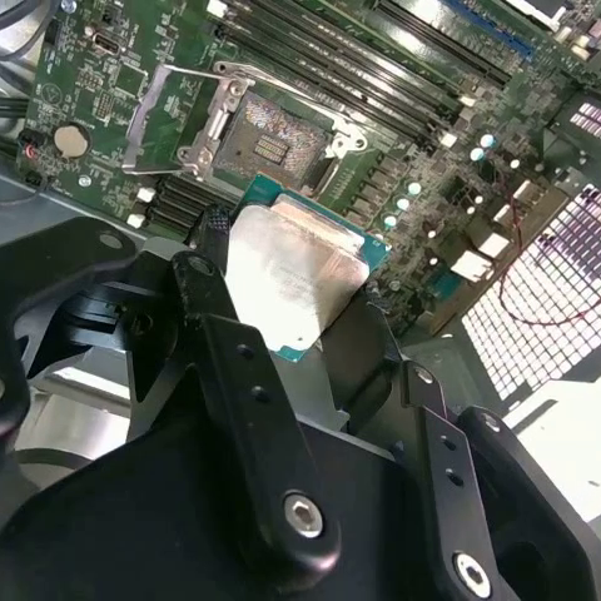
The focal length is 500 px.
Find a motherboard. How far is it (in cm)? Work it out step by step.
Location: (403, 113)
Opposite edges: (19, 167), (550, 167)
Size in pixels = 550 − 19 = 531 px
Actual size ≈ 33.6 cm
Depth = focal length × actual size ÷ size in pixels = 500 × 33.6 ÷ 531 = 31.6 cm
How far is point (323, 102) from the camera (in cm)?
29.1
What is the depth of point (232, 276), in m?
0.144
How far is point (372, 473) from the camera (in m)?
0.083
